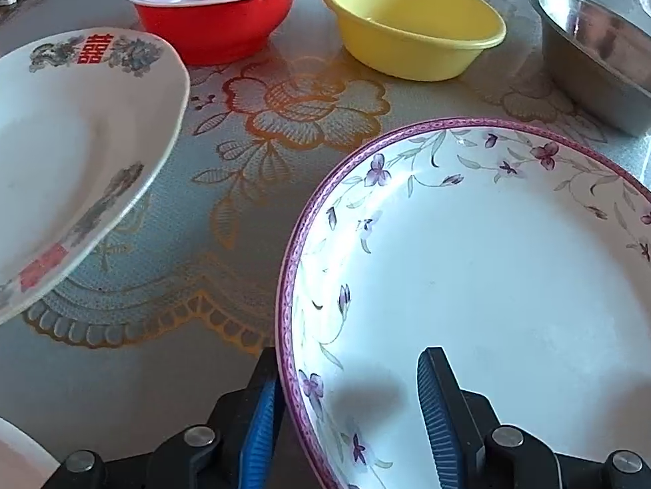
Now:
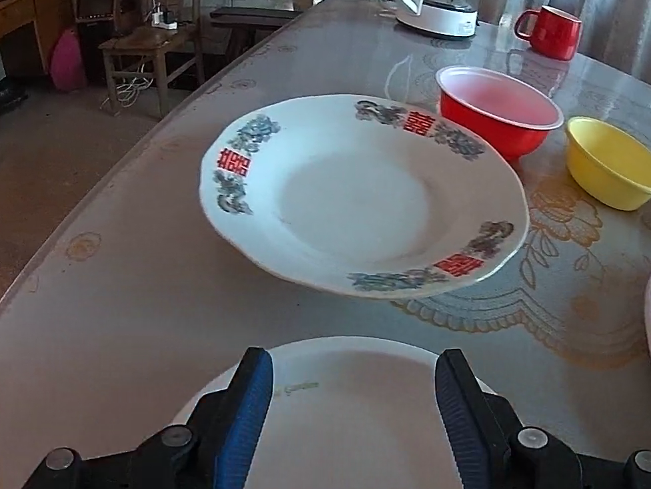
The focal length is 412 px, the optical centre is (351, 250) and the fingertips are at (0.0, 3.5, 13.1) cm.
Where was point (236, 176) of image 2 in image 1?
out of view
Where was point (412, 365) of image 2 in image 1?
out of view
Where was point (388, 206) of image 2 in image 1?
[42, 179]
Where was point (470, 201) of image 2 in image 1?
[127, 139]
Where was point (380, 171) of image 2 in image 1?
[47, 131]
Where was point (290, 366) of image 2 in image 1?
out of view
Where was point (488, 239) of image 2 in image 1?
[102, 203]
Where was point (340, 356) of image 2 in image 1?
out of view
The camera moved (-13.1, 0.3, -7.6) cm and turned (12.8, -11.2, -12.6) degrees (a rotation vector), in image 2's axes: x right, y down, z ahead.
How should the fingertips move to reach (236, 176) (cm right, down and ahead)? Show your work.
In image 1: out of view, so can't triangulate
Depth by eye: about 22.9 cm
Right of the camera: about -6.7 cm
Down from the camera: about -4.3 cm
Offset = (right, down, depth) - fingertips = (-6.7, -4.3, 22.9) - (0.0, 3.5, 13.1) = (-6.7, -7.8, 9.8) cm
Would closing now pinch that exact spot? no
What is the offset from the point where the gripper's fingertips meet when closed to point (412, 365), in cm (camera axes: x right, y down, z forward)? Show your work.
In image 1: out of view, so can't triangulate
Depth by eye: about 16.1 cm
Right of the camera: about 2.5 cm
Down from the camera: about 4.7 cm
Offset = (right, down, depth) - fingertips = (2.5, 4.7, 16.1) - (0.0, 3.5, 13.1) = (2.5, 1.2, 3.0) cm
Would closing now pinch that exact spot? no
